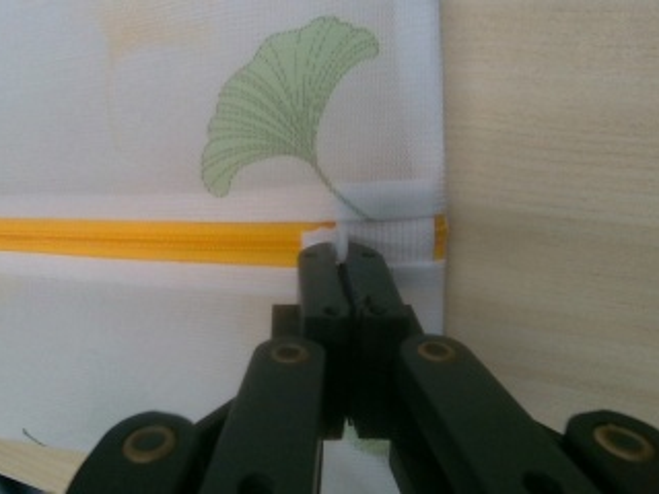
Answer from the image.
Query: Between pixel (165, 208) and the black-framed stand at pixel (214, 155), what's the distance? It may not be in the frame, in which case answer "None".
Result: None
Query: Need depth of the orange zipper at pixel (64, 237) from the camera. It may not be in the frame, in which case answer "None".
Result: 15.0 cm
